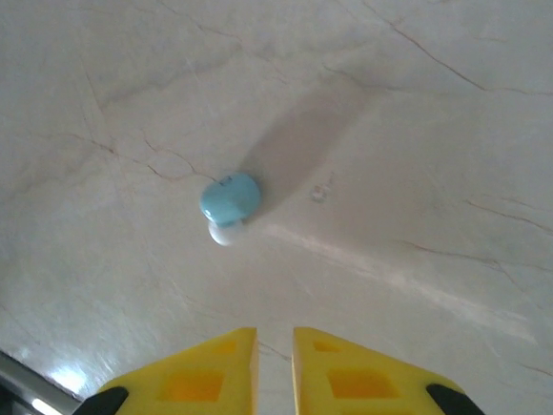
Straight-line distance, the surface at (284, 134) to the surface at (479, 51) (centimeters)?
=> ~5.9 cm
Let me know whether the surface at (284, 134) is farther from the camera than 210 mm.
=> no
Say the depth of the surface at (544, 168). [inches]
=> ~4.0 in
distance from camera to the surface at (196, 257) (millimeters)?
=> ~151 mm
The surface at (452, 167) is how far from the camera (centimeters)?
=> ~10.9 cm
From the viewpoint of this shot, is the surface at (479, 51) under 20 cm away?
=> yes
